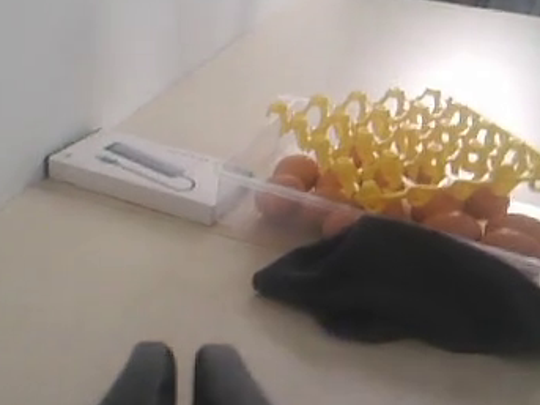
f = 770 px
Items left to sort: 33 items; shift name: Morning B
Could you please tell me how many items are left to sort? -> 33 items
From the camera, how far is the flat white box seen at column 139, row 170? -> 0.790 meters
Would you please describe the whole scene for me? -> A pale tabletop beside a white wall holds a clear plastic container of brown eggs, with a yellow lattice-like piece resting on top of them. A dark cloth lies in front of the container, and a flat white box with a picture printed on it sits to the left. The dark tips of a gripper show at the bottom edge.
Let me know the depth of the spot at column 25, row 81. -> 0.699 meters
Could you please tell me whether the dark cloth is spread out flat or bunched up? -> The dark cloth is bunched up rather than spread out flat.
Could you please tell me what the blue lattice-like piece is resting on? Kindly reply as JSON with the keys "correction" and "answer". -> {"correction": "The lattice-like piece is yellow, not blue.", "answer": "It is resting on top of the brown eggs."}
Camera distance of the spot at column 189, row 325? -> 0.594 meters
